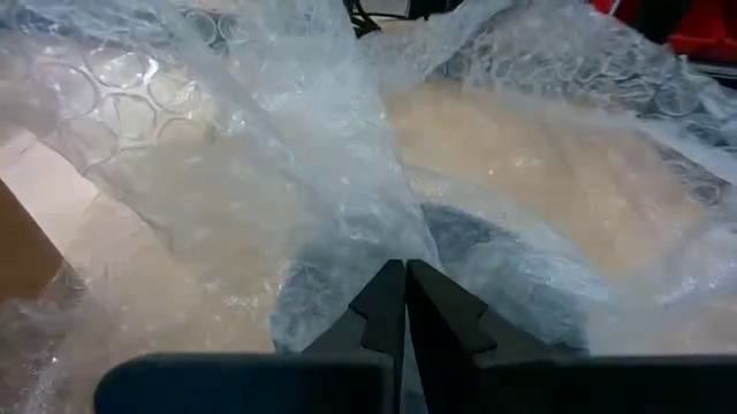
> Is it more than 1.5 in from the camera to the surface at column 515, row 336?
Yes
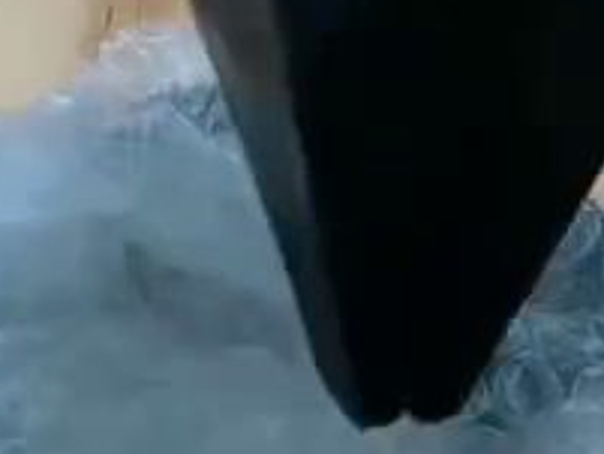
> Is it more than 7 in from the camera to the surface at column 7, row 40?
Yes
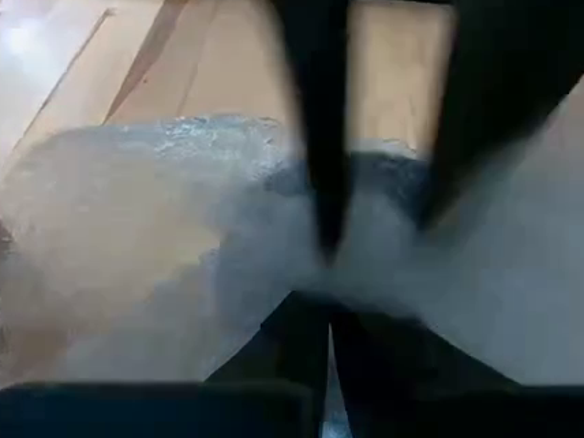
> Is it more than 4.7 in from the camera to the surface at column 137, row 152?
Yes
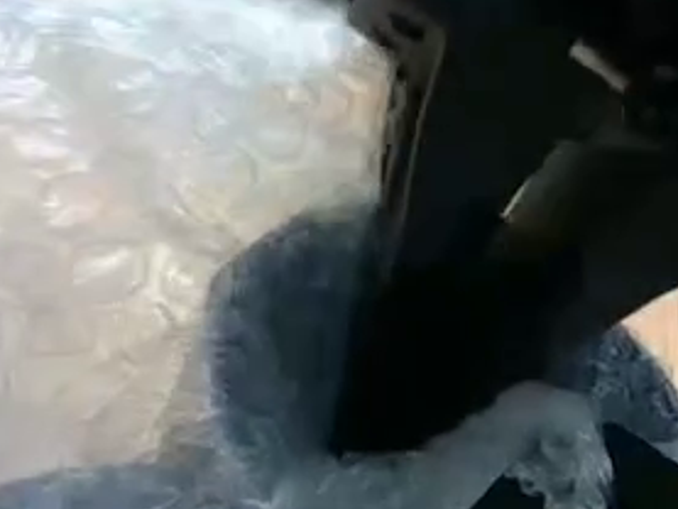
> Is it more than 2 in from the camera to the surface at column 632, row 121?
Yes
